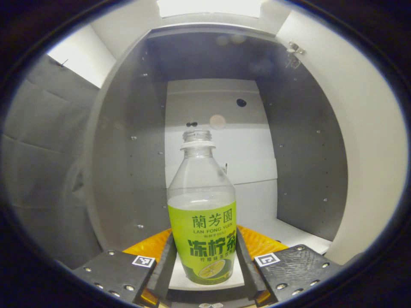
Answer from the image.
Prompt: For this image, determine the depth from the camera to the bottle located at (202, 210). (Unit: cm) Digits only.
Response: 8.2

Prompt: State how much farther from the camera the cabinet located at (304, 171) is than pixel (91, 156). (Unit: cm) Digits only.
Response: 14.3

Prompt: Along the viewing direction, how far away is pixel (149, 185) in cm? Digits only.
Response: 23.3

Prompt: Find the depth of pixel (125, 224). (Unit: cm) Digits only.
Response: 12.5

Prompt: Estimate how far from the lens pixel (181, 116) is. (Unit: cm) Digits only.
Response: 38.2

